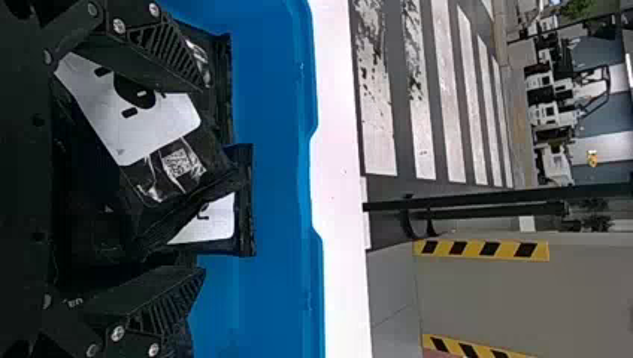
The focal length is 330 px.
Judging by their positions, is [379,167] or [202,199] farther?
[379,167]

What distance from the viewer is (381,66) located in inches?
87.10

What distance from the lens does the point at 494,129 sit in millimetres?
4846

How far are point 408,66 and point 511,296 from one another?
1.78 metres

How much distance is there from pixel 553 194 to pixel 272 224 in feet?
4.08

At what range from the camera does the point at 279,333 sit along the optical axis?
246 mm

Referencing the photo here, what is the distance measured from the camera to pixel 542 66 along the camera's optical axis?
6.23 meters

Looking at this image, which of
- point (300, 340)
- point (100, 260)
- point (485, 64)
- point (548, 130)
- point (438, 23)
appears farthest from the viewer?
point (548, 130)

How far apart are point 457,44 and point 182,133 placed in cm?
422.7

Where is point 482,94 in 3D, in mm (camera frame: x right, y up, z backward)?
(2233, 1148, -4446)

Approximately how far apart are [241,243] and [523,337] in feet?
7.17

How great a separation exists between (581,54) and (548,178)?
91.18 inches

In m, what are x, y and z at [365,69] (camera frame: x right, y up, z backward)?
(0.277, 0.683, -2.036)

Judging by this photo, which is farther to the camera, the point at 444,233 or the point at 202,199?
the point at 444,233

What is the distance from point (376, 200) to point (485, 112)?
11.036 ft

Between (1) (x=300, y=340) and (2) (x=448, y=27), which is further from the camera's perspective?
(2) (x=448, y=27)

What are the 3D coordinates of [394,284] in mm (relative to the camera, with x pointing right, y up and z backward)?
(463, -669, -2030)

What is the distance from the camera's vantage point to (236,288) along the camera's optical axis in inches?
10.55

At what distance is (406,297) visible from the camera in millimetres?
2127

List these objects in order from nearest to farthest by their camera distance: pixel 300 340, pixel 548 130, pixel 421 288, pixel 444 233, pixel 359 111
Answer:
pixel 300 340 → pixel 359 111 → pixel 421 288 → pixel 444 233 → pixel 548 130

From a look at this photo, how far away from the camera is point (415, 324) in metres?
2.18

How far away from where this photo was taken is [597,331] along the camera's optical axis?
5.366 feet

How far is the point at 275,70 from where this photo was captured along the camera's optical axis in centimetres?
27.1
